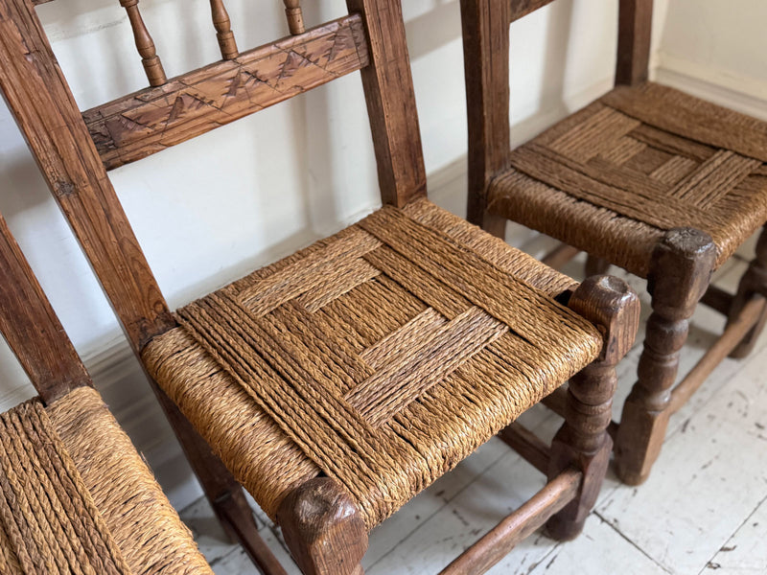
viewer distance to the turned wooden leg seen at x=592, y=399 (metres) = 1.41
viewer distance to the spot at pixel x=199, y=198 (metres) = 1.49
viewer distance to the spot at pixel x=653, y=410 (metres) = 1.61
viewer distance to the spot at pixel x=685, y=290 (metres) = 1.41
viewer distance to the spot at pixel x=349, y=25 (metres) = 1.36
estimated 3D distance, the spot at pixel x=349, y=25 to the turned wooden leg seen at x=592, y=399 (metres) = 0.58
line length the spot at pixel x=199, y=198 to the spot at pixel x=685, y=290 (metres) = 0.67
